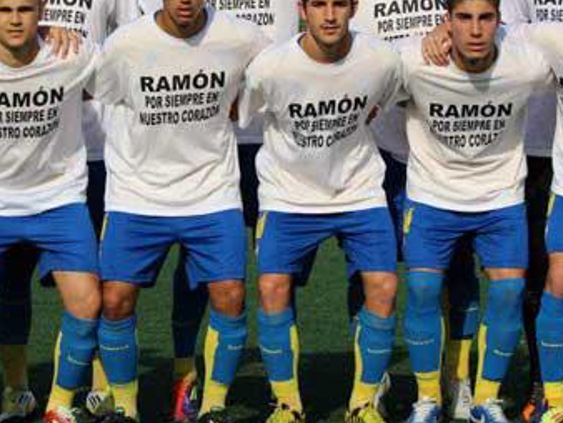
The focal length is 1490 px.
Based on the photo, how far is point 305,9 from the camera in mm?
5464

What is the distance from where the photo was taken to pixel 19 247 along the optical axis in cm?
559

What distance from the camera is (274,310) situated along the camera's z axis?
18.1ft

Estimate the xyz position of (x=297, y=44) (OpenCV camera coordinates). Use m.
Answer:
(0.06, -0.62, 5.50)

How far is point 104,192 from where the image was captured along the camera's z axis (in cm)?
611

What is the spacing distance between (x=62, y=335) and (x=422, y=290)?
4.44 ft

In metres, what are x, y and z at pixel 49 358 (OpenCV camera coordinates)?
(-1.16, 0.74, 7.43)

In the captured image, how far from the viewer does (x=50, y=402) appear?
5572 millimetres

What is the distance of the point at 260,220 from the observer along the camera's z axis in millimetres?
5646

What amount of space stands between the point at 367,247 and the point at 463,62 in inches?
30.4

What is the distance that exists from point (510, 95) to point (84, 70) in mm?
1583

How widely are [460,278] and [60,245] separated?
1.68m

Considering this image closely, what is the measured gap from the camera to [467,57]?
17.9 feet

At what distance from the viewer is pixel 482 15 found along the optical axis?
17.6ft

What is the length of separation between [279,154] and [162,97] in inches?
19.4

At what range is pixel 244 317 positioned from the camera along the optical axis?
5.59 meters

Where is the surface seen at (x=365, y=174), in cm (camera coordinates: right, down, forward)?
(31, -14, 558)

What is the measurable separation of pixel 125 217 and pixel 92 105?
2.27ft
